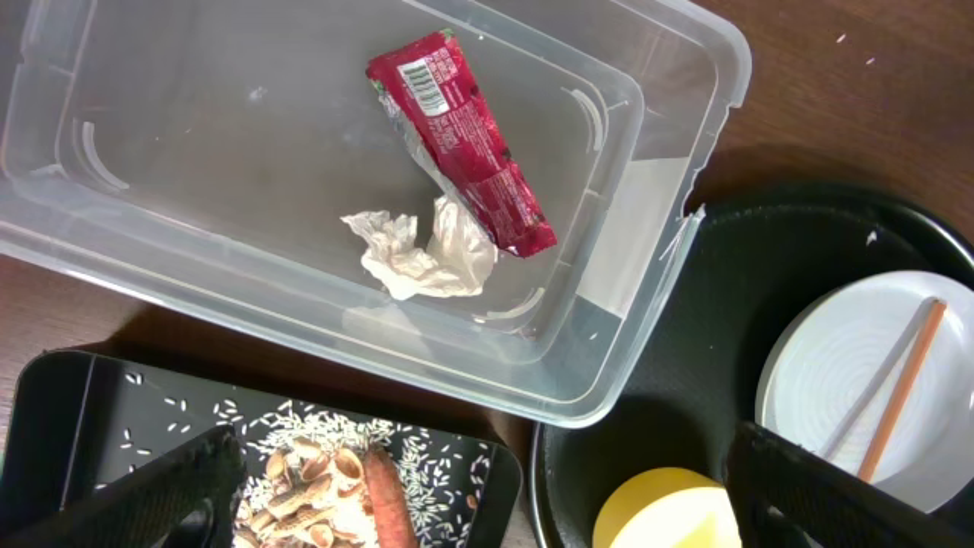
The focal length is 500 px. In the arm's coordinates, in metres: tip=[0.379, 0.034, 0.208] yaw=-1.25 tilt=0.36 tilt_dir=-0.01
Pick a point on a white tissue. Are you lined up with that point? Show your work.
White tissue: pixel (445, 271)
Where the gripper would land: (446, 297)
Offset right in the picture ≈ 0.000 m
Offset up in the picture ≈ 0.015 m
Picture right, in the arm's axes = (cos(yaw), sin(yaw)) = (cos(-1.25), sin(-1.25)) = (0.315, -0.949)
Picture up, in the arm's axes = (-sin(yaw), cos(yaw)) = (0.949, 0.315)
Move = offset right × picture right + offset up × picture up = 0.000 × (0.315, -0.949) + 0.015 × (0.949, 0.315) = (0.014, 0.005) m
Goal = tip + move = (0.379, 0.034) + (0.014, 0.005) = (0.393, 0.039) m
Length of the move = √(0.014² + 0.005²) = 0.015 m
Lined up (within 0.02 m)? 0.015 < 0.02, so yes
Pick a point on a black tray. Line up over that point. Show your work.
Black tray: pixel (786, 245)
Where the gripper would land: (446, 297)
Offset right in the picture ≈ 0.231 m
Offset up in the picture ≈ 0.027 m
Picture right, in the arm's axes = (cos(yaw), sin(yaw)) = (cos(-1.25), sin(-1.25)) = (0.315, -0.949)
Picture up, in the arm's axes = (-sin(yaw), cos(yaw)) = (0.949, 0.315)
Move = offset right × picture right + offset up × picture up = 0.231 × (0.315, -0.949) + 0.027 × (0.949, 0.315) = (0.098, -0.211) m
Goal = tip + move = (0.379, 0.034) + (0.098, -0.211) = (0.477, -0.177) m
Length of the move = √(0.098² + (-0.211)²) = 0.233 m
Lined up to begin with (within 0.02 m)? 0.233 ≥ 0.02, so no
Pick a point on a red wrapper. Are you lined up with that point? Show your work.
Red wrapper: pixel (420, 76)
Where the gripper would land: (446, 297)
Offset right in the picture ≈ -0.013 m
Offset up in the picture ≈ 0.121 m
Picture right, in the arm's axes = (cos(yaw), sin(yaw)) = (cos(-1.25), sin(-1.25)) = (0.315, -0.949)
Picture up, in the arm's axes = (-sin(yaw), cos(yaw)) = (0.949, 0.315)
Move = offset right × picture right + offset up × picture up = -0.013 × (0.315, -0.949) + 0.121 × (0.949, 0.315) = (0.111, 0.050) m
Goal = tip + move = (0.379, 0.034) + (0.111, 0.050) = (0.490, 0.084) m
Length of the move = √(0.111² + 0.050²) = 0.122 m
Lined up (within 0.02 m)? 0.122 ≥ 0.02, so no
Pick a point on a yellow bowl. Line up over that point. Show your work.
Yellow bowl: pixel (667, 510)
Where the gripper would land: (446, 297)
Offset right in the picture ≈ 0.135 m
Offset up in the picture ≈ -0.134 m
Picture right, in the arm's axes = (cos(yaw), sin(yaw)) = (cos(-1.25), sin(-1.25)) = (0.315, -0.949)
Picture up, in the arm's axes = (-sin(yaw), cos(yaw)) = (0.949, 0.315)
Move = offset right × picture right + offset up × picture up = 0.135 × (0.315, -0.949) + (-0.134) × (0.949, 0.315) = (-0.085, -0.170) m
Goal = tip + move = (0.379, 0.034) + (-0.085, -0.170) = (0.294, -0.136) m
Length of the move = √((-0.085)² + (-0.170)²) = 0.190 m
Lined up to begin with (within 0.02 m)? 0.190 ≥ 0.02, so no
